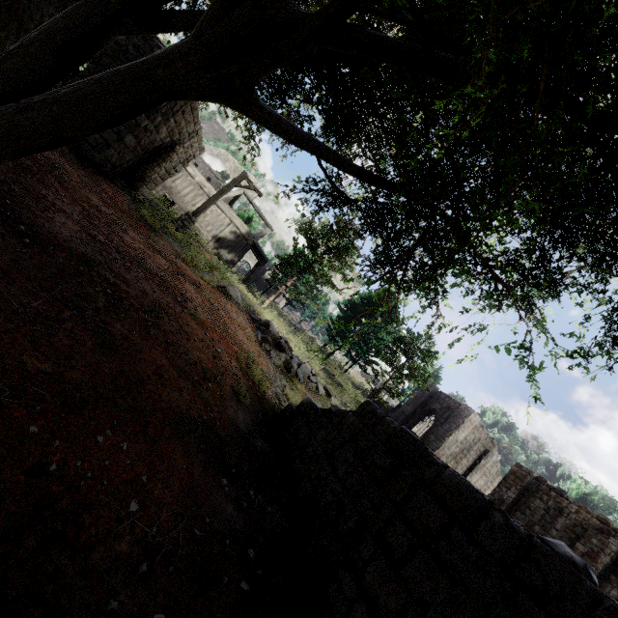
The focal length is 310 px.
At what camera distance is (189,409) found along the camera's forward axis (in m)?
4.96

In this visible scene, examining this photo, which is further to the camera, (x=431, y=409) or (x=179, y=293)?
(x=431, y=409)

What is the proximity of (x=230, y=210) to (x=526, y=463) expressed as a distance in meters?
92.3

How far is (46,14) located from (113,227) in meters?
4.33

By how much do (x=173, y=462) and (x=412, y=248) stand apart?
3.78 metres

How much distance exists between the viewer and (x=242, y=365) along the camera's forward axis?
8.58m

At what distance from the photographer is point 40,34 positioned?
2.78 m

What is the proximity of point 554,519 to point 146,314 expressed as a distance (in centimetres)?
2549

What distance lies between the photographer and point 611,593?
1530 cm

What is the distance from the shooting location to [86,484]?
284 centimetres

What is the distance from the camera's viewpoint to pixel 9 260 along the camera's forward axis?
4.19m

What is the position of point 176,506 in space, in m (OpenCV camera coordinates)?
(-1.52, 2.26, 3.53)

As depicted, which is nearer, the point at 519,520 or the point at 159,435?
the point at 159,435

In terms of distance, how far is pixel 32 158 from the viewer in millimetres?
7285

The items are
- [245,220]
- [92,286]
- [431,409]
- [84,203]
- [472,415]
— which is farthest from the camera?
[245,220]

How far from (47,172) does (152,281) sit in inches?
149

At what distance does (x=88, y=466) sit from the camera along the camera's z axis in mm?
2945

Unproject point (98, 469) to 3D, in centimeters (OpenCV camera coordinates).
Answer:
(-204, 156, 300)

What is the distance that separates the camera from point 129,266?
6.96m

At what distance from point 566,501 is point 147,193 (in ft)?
99.2

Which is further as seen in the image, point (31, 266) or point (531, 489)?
point (531, 489)

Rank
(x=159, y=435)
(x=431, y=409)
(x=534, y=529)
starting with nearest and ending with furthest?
(x=159, y=435) < (x=534, y=529) < (x=431, y=409)

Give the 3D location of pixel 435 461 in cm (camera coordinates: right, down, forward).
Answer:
(181, 219, 445)
